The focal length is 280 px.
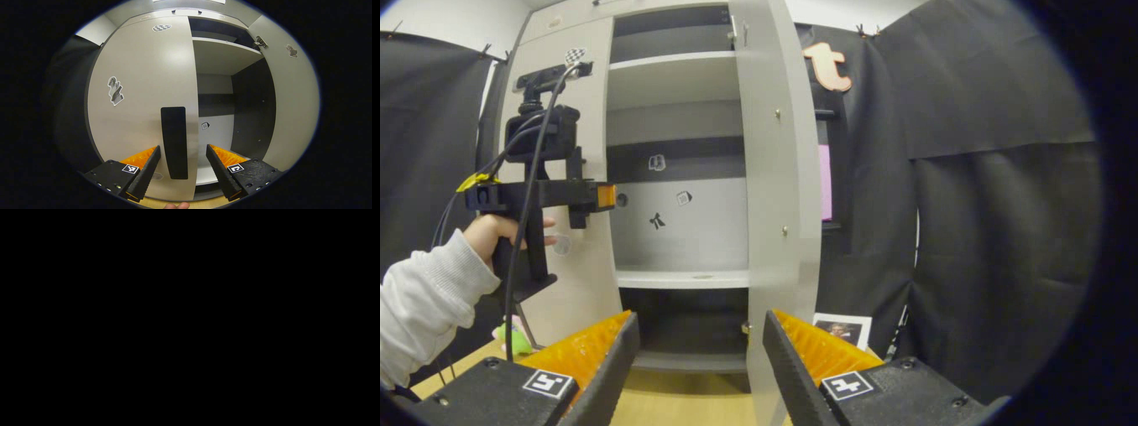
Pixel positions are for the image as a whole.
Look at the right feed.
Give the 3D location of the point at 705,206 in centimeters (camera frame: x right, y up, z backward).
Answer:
(-13.5, 1.8, -67.8)

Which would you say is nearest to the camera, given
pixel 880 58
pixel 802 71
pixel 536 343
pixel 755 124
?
pixel 802 71

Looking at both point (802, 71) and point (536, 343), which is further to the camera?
point (536, 343)

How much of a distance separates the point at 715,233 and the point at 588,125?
0.435 metres

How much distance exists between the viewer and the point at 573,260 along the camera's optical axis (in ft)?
1.262

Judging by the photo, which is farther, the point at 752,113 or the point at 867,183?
the point at 867,183

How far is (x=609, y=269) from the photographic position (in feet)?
1.308

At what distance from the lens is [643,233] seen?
669 millimetres

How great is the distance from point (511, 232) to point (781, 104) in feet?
0.807

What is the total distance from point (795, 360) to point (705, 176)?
0.614m

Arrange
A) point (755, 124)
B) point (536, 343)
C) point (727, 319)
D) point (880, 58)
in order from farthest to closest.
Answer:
point (880, 58) → point (727, 319) → point (536, 343) → point (755, 124)

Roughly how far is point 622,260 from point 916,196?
115.4cm

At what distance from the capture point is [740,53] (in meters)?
0.341

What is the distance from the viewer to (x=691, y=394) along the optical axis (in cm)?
46.8

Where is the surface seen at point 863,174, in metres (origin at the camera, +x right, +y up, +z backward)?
(0.423, 0.170, -1.006)

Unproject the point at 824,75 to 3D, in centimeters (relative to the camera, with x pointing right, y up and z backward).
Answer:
(29.9, 62.8, -95.1)

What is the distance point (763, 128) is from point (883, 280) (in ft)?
3.583

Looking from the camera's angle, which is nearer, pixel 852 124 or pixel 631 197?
pixel 631 197

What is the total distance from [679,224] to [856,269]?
767mm

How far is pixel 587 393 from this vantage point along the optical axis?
2.29 inches

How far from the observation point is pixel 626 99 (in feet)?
1.726

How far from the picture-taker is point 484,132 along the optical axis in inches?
25.42

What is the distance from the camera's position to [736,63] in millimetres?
417
